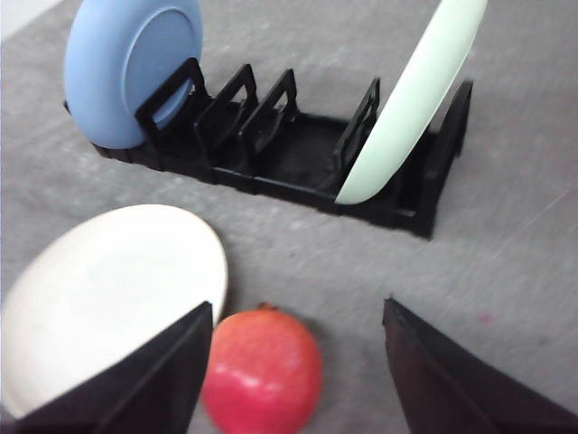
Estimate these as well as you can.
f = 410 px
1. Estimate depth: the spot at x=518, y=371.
10.6 in.
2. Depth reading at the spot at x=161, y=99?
17.0 in.
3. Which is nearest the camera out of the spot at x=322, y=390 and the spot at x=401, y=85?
The spot at x=401, y=85.
